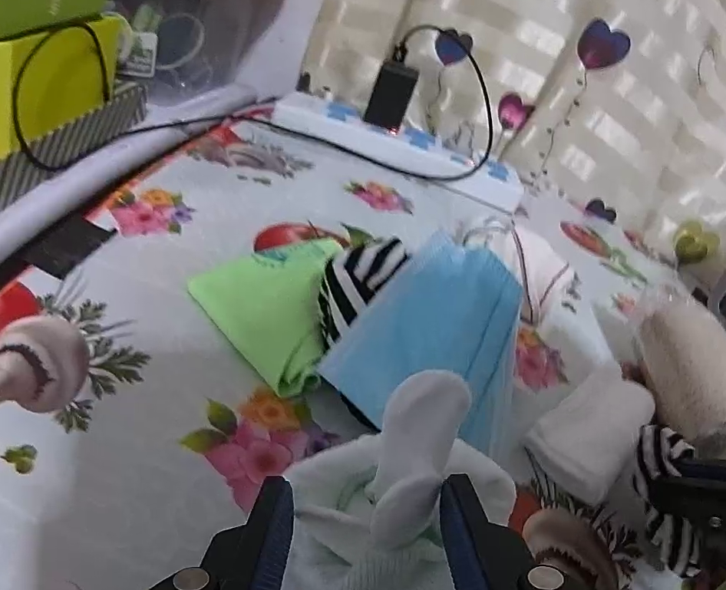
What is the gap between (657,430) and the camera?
18.4 centimetres

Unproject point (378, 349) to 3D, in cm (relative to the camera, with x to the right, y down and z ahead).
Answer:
(0.5, 1.9, 16.3)

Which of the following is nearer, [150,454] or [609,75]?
[150,454]

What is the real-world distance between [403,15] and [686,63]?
333 millimetres

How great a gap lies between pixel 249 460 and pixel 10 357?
115 mm

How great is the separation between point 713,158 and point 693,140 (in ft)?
0.14

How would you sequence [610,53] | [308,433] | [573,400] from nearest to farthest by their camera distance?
1. [308,433]
2. [573,400]
3. [610,53]

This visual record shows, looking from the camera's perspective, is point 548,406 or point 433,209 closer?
point 548,406

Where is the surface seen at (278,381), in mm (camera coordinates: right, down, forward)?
(-35, 35, 188)

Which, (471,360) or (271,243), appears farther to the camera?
(271,243)

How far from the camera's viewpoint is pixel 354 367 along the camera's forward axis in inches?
6.28

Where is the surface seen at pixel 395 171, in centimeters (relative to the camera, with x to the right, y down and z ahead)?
(3.1, -11.8, 43.8)

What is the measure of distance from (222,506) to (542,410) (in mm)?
171

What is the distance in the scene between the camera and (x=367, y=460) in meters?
0.12

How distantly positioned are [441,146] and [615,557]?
0.41 m

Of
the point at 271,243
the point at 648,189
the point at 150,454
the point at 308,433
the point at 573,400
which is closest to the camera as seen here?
the point at 150,454

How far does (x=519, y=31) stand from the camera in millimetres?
459

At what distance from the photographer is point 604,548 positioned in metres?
0.17

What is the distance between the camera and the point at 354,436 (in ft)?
0.61

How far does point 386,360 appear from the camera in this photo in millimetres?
161

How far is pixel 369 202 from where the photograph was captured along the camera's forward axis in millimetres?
362

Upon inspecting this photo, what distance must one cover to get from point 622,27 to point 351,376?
1.682 feet

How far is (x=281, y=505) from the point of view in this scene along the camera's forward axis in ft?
0.31
